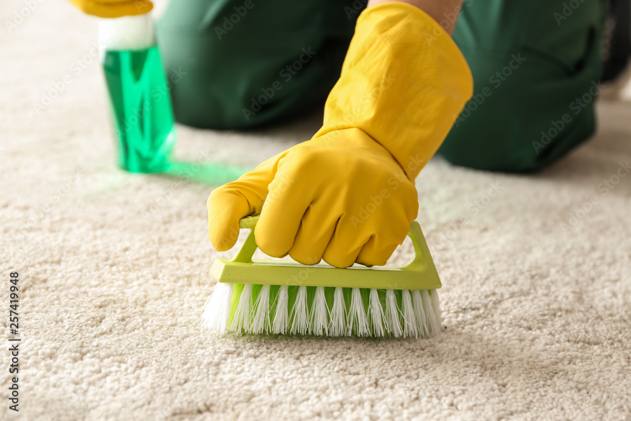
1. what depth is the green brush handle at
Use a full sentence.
From the viewpoint of this photo, the green brush handle is 578 millimeters away.
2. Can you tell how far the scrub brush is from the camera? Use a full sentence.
From the viewpoint of this photo, the scrub brush is 564 millimeters away.
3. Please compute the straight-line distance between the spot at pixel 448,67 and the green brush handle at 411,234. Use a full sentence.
A string stretched from the spot at pixel 448,67 to the green brush handle at 411,234 would measure 125 millimeters.
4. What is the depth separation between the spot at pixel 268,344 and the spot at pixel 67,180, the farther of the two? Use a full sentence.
Depth-wise, the spot at pixel 67,180 exceeds the spot at pixel 268,344 by 221 millimeters.
